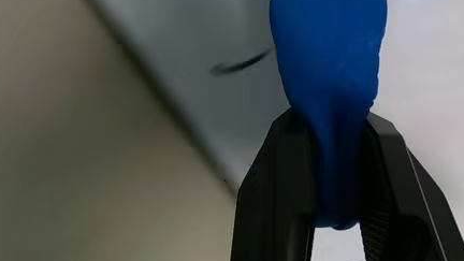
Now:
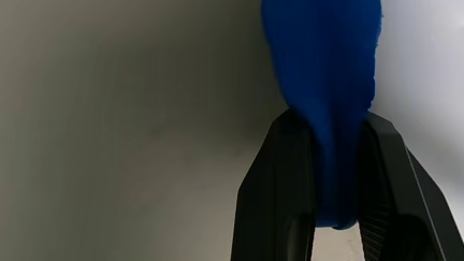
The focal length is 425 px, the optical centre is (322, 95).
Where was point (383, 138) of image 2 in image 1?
on the gripper
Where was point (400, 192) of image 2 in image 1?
on the gripper
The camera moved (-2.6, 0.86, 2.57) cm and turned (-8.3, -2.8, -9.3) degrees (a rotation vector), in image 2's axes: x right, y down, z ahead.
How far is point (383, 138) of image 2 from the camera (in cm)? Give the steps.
Same point in image 1: it moves with the camera, so can't triangulate
Estimated depth ≈ 10.9 cm
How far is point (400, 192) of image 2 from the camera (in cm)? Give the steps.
Same point in image 1: it moves with the camera, so can't triangulate
Estimated depth ≈ 9.5 cm
